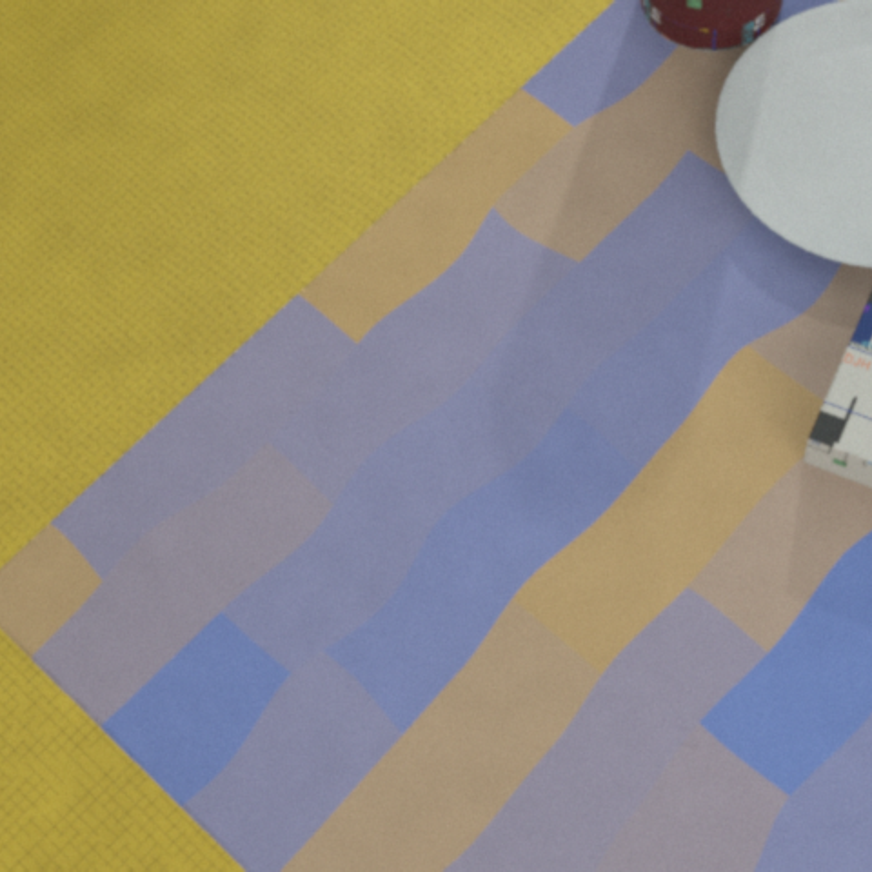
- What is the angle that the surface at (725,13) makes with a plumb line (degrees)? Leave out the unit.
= 0
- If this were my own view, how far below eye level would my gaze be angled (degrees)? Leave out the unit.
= 63
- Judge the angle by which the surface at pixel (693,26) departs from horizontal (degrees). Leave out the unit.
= 90
